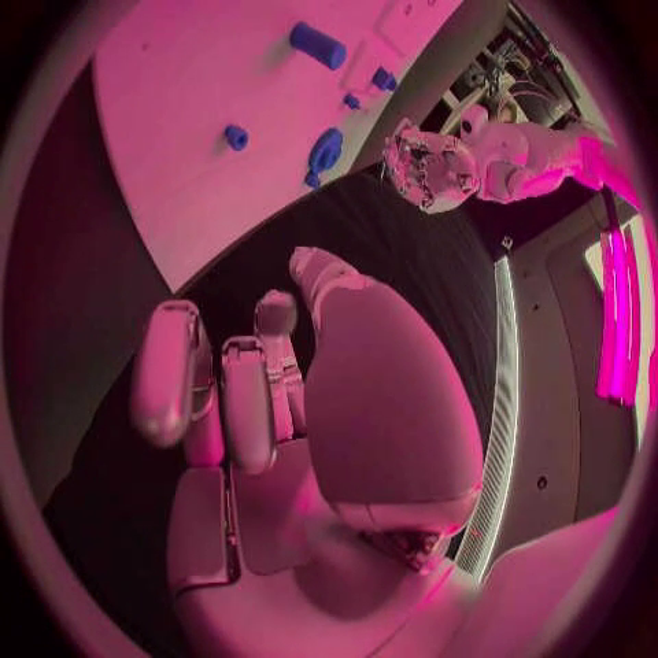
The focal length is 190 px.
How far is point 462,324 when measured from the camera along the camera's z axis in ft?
4.37

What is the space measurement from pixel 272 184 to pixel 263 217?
51mm

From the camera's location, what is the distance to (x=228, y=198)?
0.15 metres

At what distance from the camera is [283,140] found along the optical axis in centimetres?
15.2

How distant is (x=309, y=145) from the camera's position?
0.19 meters

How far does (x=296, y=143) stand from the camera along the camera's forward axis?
0.17 meters

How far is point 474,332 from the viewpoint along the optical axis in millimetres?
1461

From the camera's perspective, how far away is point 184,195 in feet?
0.34

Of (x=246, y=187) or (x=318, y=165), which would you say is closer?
(x=246, y=187)

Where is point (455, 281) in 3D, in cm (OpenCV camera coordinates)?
(117.5, -33.9, 140.8)

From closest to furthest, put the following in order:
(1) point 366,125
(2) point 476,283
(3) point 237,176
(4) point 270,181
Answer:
(3) point 237,176 < (4) point 270,181 < (1) point 366,125 < (2) point 476,283

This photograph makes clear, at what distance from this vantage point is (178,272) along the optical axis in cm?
15.6

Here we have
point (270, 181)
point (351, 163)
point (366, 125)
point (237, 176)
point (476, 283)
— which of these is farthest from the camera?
point (476, 283)

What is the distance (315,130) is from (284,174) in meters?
0.06

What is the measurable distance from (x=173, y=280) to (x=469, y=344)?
187.9 cm

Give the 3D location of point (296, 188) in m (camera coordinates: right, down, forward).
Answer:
(-0.044, -0.174, 0.254)

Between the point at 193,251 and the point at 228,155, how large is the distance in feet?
0.29

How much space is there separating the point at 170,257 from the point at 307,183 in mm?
212

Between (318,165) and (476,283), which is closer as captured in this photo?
(318,165)

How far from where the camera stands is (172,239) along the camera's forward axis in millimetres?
120

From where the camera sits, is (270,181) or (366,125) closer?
(270,181)

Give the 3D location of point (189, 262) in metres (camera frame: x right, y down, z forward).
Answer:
(-0.147, -0.057, 0.164)

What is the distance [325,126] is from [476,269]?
2562 millimetres
